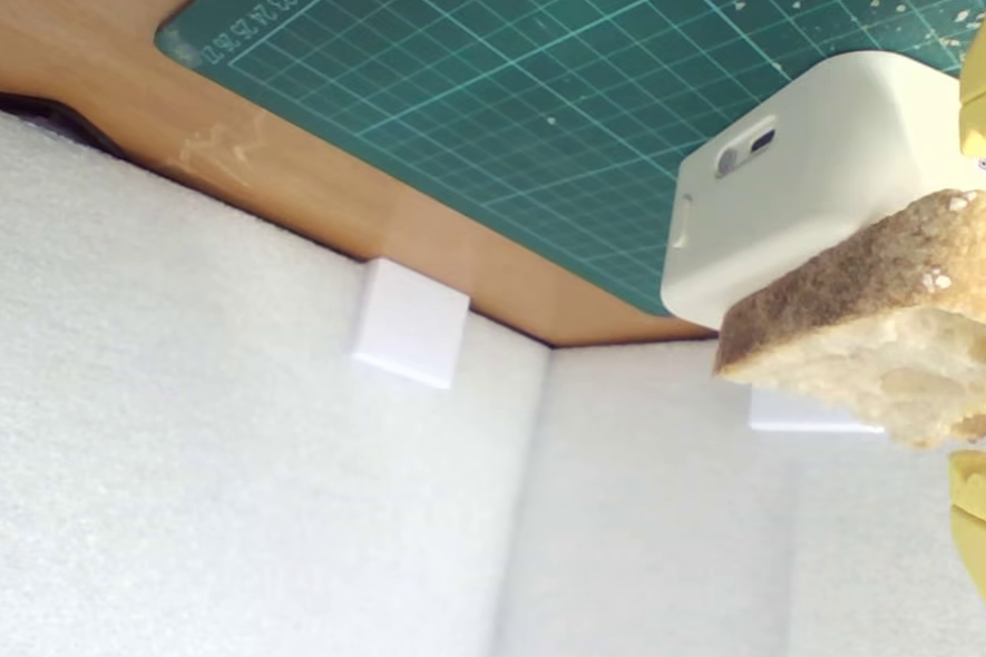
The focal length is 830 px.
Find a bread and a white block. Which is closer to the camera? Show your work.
Bread: pixel (907, 331), depth ≈ 22.4 cm
White block: pixel (411, 309), depth ≈ 52.8 cm
Compare the depths: 22.4 < 52.8
Closer: bread
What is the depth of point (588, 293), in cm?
49.7
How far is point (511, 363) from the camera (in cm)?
58.9
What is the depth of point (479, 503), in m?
0.56
